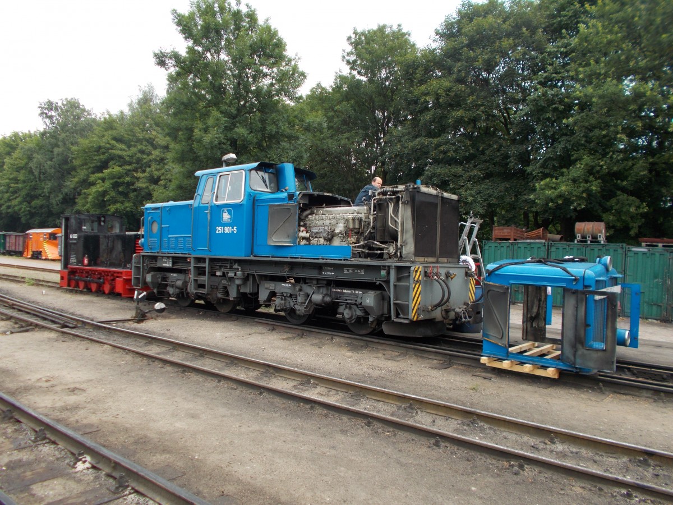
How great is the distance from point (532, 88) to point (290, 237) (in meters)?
16.3

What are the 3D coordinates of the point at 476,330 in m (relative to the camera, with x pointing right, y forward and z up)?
(3.16, 9.80, -1.77)

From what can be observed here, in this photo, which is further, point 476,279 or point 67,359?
point 476,279

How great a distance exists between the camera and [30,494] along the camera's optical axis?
3482mm

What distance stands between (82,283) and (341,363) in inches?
540

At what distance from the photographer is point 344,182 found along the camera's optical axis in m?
29.7

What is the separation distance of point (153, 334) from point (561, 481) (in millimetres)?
8240

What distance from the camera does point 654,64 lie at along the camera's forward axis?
10766mm

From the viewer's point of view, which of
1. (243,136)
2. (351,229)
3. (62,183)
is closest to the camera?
(351,229)

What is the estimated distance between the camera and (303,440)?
4.53 meters

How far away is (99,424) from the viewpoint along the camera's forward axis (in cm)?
480

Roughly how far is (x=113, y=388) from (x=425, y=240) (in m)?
5.72

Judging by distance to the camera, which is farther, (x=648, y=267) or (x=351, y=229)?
(x=648, y=267)

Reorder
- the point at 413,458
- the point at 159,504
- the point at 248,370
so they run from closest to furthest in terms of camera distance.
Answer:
the point at 159,504 < the point at 413,458 < the point at 248,370

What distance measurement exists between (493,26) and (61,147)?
4354cm

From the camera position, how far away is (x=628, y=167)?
1647 centimetres

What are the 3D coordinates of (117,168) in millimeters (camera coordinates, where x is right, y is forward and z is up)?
(-18798, 37281, 7197)

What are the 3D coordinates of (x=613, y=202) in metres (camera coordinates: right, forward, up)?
(11.09, 17.38, 2.01)

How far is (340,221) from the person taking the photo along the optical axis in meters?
8.94

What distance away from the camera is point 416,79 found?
79.6 feet

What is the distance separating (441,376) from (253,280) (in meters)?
5.46

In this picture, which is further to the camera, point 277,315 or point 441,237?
point 277,315

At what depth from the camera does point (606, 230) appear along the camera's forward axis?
18.6 metres
